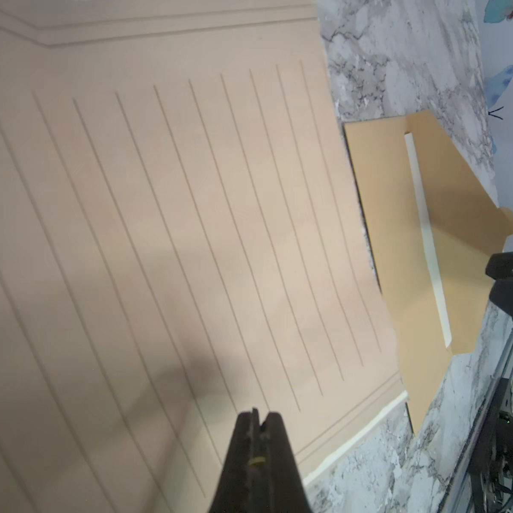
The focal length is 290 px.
In the pointing direction, the distance still to close between the jaws and the paper @ (x=105, y=221) is 0.021 meters.
The lateral and vertical move bringing the gripper in line with the paper @ (x=105, y=221) is 0.045 meters to the left and 0.059 meters up.
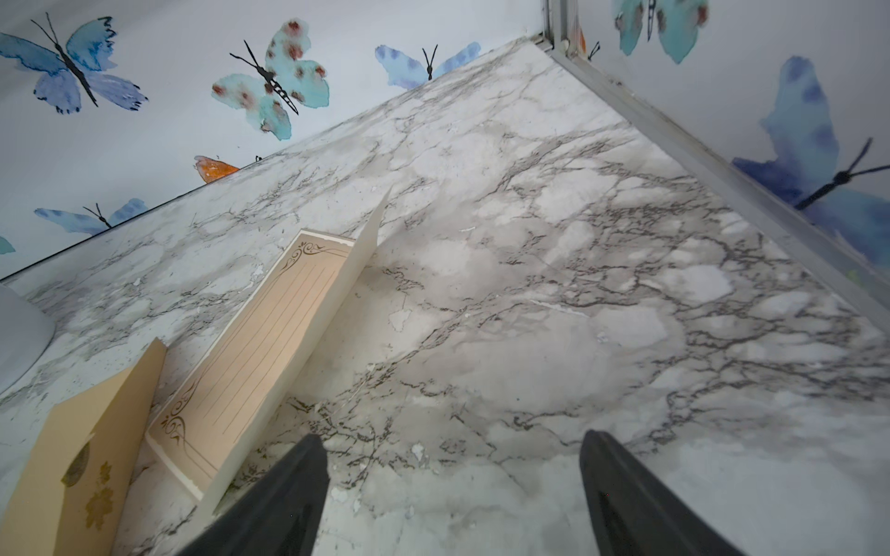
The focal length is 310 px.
In the pointing direction, the distance still to close between the jaws and the tan envelope @ (x=96, y=433) is 0.063 meters.
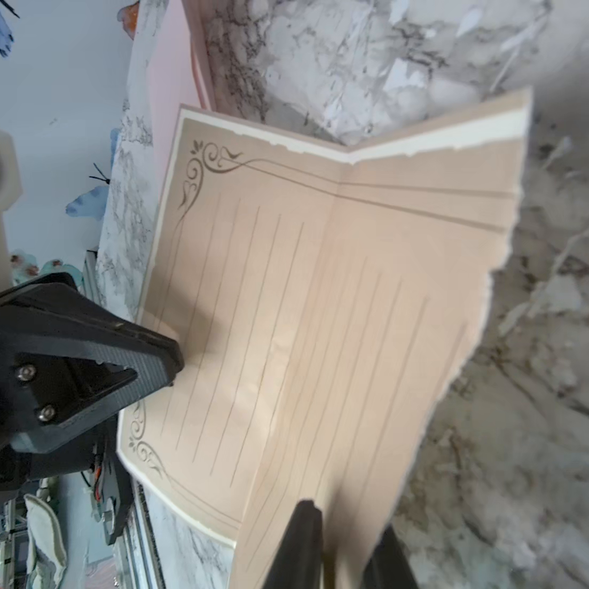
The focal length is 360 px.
In the pointing direction, the distance still to close between the jaws and the sheet @ (x=311, y=310) is 0.059 meters.
